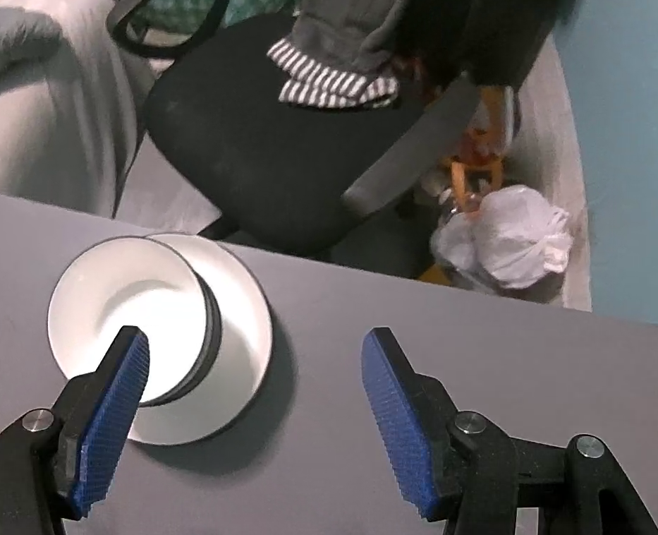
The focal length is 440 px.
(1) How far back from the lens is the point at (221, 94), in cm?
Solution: The depth is 69.9 centimetres.
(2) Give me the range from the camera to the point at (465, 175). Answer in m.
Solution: Somewhere near 0.902 metres.
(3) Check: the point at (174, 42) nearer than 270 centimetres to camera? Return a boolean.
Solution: true
